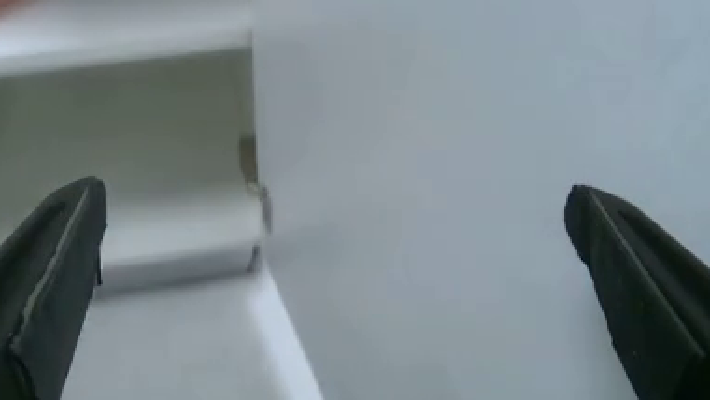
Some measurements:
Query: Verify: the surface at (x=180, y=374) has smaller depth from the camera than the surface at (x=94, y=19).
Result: no
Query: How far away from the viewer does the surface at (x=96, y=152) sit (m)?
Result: around 0.688 metres
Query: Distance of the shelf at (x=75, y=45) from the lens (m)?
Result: around 0.427 metres
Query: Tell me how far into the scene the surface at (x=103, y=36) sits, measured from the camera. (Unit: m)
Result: around 0.433 metres
